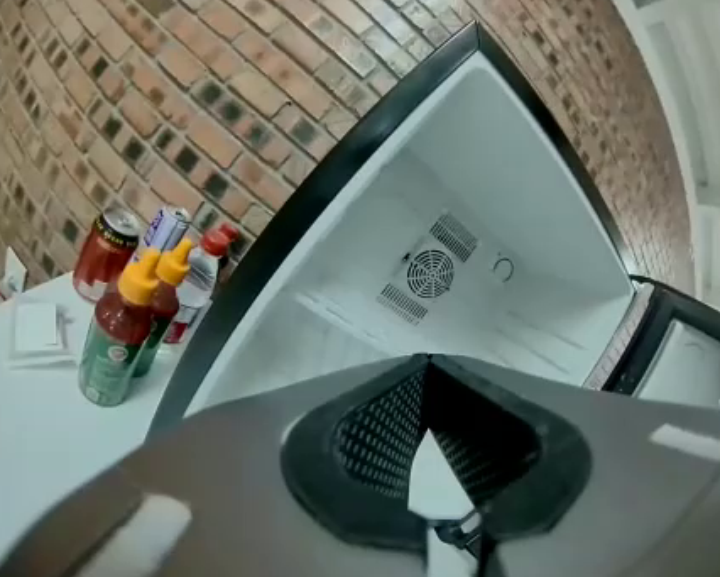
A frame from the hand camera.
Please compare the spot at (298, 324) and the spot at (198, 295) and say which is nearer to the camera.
the spot at (198, 295)
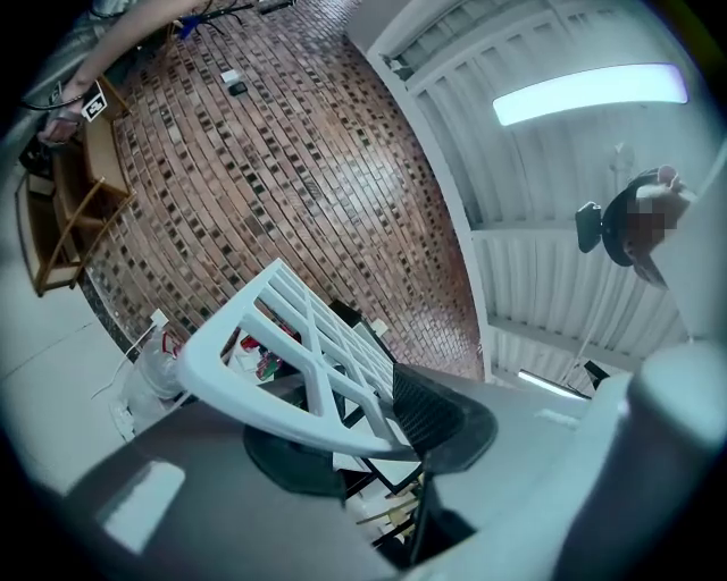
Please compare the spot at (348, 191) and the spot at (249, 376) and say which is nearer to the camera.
the spot at (249, 376)
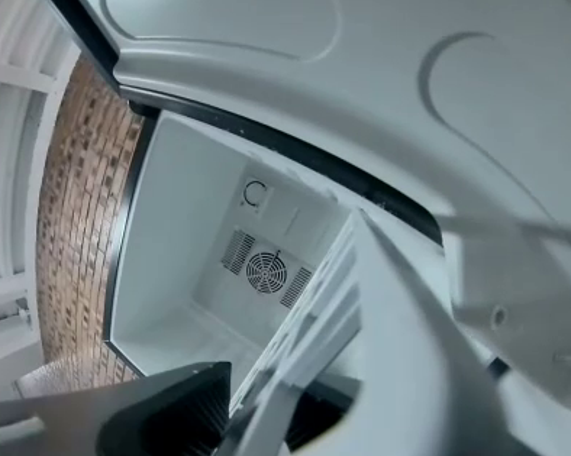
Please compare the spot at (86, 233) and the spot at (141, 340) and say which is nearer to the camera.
the spot at (141, 340)
